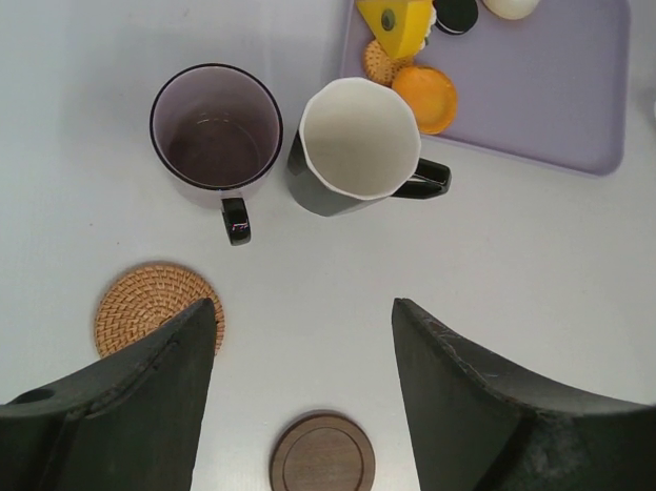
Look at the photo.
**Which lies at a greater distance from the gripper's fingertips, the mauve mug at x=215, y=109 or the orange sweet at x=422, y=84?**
orange sweet

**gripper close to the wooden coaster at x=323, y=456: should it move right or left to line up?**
right

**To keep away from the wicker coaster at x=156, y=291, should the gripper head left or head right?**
right

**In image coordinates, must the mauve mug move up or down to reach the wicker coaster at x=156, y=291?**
down

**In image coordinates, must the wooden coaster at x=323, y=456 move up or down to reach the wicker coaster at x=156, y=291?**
up

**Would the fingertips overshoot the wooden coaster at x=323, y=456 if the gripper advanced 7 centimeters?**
Yes

